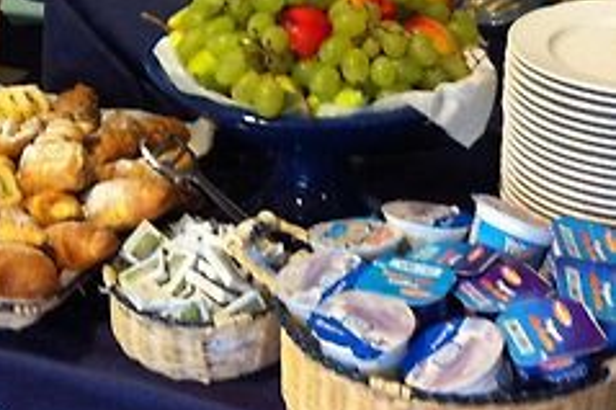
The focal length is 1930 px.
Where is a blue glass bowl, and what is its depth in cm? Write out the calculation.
Pixel: (308, 150)
Edges: (150, 81), (439, 135)
Apparent size = √((439 - 150)² + (135 - 81)²) = 294 px
Physical size ≈ 26.8 cm
Distance = focal length × physical size / apparent size = 1930 × 26.8 / 294 = 175.9 cm
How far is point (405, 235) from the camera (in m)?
1.598
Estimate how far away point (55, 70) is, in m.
2.001
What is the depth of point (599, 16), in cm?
175.4
